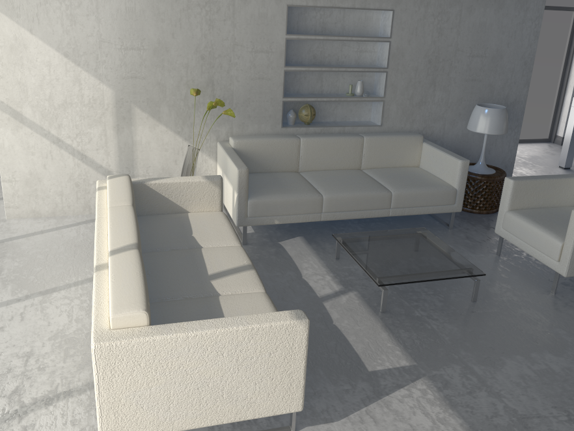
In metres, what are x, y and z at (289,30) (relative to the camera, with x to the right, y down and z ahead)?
(0.02, -1.55, 4.83)

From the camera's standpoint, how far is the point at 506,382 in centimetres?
288

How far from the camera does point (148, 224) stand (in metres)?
3.58

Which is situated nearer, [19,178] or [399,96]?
[19,178]

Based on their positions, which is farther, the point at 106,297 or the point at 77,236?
the point at 77,236

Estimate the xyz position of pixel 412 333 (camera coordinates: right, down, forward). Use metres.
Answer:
(0.71, 0.66, 3.26)

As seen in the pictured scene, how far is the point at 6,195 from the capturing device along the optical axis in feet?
14.6

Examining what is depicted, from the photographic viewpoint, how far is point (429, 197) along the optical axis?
456cm

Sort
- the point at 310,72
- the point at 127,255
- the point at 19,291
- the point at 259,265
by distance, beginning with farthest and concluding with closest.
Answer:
the point at 310,72 → the point at 259,265 → the point at 19,291 → the point at 127,255

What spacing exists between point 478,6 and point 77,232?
3.84 metres

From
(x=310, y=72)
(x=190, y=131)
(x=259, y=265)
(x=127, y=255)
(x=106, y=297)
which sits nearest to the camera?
(x=106, y=297)

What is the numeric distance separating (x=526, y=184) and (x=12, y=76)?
379 centimetres

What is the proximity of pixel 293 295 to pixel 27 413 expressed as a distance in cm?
164

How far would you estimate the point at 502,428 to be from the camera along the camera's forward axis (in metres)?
2.57

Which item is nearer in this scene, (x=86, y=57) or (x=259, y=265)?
(x=259, y=265)

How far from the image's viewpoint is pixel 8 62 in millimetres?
4130

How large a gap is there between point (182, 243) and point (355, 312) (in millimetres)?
1099

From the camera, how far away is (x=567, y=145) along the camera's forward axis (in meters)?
6.62

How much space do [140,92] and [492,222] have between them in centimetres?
311

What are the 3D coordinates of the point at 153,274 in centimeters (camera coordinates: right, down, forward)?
(-69, 30, 296)

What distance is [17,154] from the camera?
14.3ft

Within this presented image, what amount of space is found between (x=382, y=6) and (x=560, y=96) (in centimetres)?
418

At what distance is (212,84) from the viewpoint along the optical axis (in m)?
4.60
